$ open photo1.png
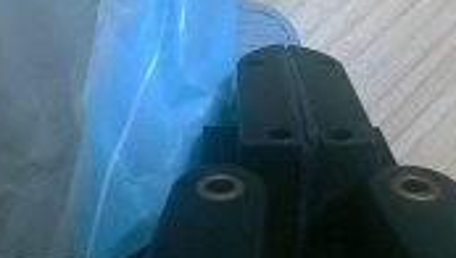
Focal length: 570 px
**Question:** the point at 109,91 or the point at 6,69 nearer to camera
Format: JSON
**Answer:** {"estimate": "point at 109,91"}

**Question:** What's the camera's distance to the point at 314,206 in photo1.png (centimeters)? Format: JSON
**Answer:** {"estimate_cm": 8.1}

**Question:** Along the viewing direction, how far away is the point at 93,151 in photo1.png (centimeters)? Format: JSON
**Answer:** {"estimate_cm": 10.3}

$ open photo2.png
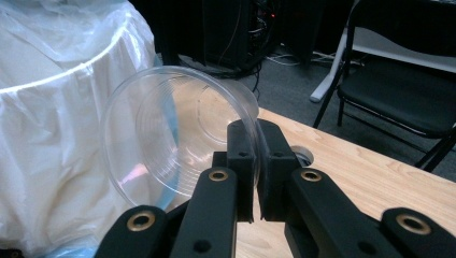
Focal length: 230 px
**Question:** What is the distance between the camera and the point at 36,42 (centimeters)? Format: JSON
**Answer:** {"estimate_cm": 27.1}

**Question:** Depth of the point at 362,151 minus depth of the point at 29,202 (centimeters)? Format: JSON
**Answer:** {"estimate_cm": 24.3}

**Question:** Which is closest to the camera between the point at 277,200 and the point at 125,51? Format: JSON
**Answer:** {"estimate": "point at 277,200"}

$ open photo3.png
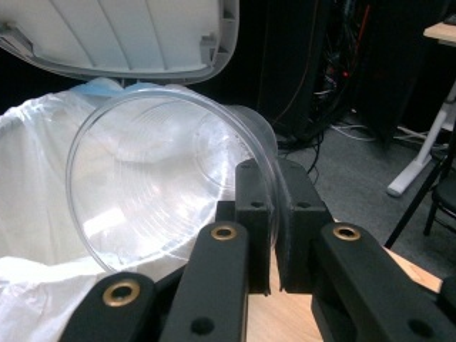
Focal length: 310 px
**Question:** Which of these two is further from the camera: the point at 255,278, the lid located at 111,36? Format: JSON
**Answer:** {"estimate": "lid located at 111,36"}

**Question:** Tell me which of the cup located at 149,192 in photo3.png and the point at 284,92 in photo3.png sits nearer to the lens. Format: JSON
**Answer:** {"estimate": "cup located at 149,192 in photo3.png"}

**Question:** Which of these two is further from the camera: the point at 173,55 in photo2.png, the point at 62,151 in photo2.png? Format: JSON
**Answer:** {"estimate": "point at 173,55 in photo2.png"}

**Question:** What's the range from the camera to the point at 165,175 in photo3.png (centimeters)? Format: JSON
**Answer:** {"estimate_cm": 16.5}

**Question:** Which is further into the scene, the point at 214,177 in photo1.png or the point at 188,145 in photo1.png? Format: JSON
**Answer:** {"estimate": "point at 188,145 in photo1.png"}

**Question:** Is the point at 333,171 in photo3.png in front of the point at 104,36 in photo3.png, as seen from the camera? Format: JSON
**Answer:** {"estimate": false}

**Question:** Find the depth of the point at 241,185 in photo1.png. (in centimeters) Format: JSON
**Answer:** {"estimate_cm": 7.5}

